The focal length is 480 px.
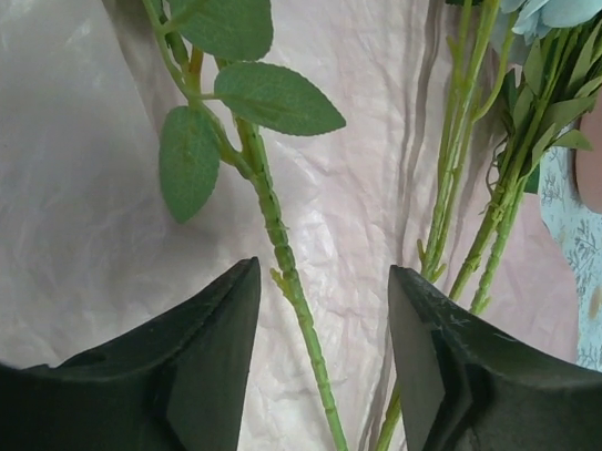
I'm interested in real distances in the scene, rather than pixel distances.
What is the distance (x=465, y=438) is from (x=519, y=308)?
29.3 centimetres

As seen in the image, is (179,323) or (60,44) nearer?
(179,323)

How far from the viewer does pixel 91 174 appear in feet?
0.420

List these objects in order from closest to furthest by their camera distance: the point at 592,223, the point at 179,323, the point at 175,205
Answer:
the point at 179,323 → the point at 175,205 → the point at 592,223

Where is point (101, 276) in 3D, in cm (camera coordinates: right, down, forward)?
(-5.4, 1.4, 13.4)

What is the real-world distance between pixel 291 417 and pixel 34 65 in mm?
150

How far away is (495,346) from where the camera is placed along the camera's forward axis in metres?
0.081

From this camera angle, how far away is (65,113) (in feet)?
0.400

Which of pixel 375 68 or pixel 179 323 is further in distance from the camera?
pixel 375 68

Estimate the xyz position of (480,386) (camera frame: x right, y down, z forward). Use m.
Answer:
(0.022, 0.020, 0.057)

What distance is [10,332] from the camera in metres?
0.121

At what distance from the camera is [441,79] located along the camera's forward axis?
23.2 centimetres

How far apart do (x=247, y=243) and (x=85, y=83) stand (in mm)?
70

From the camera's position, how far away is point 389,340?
22.8 centimetres

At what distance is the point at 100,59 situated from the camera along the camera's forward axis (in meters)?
0.125

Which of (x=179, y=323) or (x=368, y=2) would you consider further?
(x=368, y=2)

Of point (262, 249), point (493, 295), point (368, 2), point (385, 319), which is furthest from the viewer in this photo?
point (493, 295)

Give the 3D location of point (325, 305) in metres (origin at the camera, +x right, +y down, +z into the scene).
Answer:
(0.010, 0.033, 0.196)

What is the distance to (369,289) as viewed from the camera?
0.215 meters

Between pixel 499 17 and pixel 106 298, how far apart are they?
198 mm

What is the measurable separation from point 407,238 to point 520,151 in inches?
2.62

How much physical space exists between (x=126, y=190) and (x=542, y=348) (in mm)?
317

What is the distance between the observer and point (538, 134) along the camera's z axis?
0.694 ft
